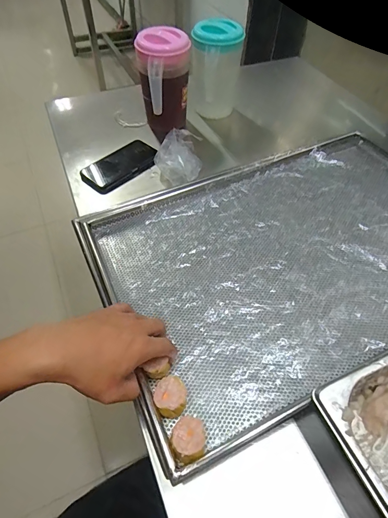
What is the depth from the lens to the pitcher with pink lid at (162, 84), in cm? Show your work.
Edges: (143, 28), (161, 144)
Real size parallel to the image plane ~ 25.9 cm
Size in the image = sqrt((161 - 143)**2 + (144 - 28)**2) = 117 px
Focal length ~ 320 px
Distance = focal length * real size / size in the image = 320 * 25.9 / 117 = 70.8 cm
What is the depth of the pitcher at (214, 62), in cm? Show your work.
Edges: (217, 17), (217, 119)
Real size parallel to the image plane ~ 23.6 cm
Size in the image = 119 - 17 = 102 px
Distance = focal length * real size / size in the image = 320 * 23.6 / 102 = 74.0 cm
